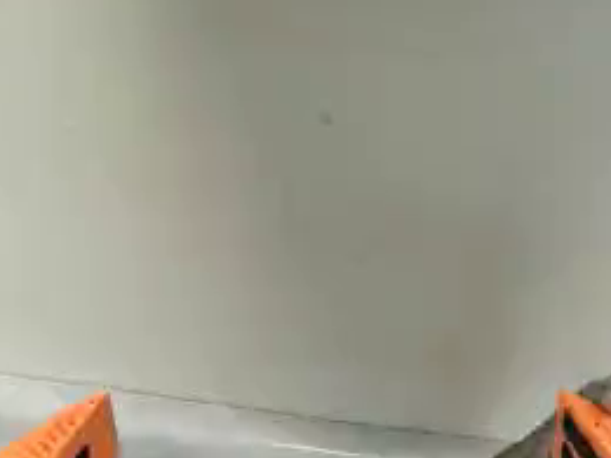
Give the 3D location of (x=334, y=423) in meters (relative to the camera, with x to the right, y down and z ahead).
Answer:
(0.019, 0.131, 0.364)

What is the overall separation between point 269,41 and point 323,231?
3.79 inches

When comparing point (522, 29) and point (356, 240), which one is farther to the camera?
point (356, 240)

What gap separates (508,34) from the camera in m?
0.230

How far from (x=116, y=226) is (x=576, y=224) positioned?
0.244m

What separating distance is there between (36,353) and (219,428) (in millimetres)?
141

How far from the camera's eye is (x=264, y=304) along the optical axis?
330 millimetres

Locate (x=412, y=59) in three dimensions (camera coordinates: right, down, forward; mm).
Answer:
(46, -71, 244)

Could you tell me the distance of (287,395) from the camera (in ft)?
1.194

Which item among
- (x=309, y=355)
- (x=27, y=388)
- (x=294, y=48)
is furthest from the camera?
(x=27, y=388)

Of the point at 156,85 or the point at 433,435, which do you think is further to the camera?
the point at 433,435

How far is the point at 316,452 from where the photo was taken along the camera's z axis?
13.97 inches

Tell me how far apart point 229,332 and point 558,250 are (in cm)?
19.6

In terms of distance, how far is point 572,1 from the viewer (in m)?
0.220

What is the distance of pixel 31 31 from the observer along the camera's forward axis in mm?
277

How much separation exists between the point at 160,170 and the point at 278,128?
2.76 inches

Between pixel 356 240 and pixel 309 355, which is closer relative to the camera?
pixel 356 240

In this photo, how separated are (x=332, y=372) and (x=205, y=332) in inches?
3.29

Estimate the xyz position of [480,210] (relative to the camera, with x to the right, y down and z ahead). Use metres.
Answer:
(0.085, -0.008, 0.270)

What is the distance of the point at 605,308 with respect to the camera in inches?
11.06

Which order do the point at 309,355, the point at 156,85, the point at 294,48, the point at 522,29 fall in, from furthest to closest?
the point at 309,355, the point at 156,85, the point at 294,48, the point at 522,29

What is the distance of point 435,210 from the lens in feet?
0.904

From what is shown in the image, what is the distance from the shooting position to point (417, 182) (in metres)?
0.271
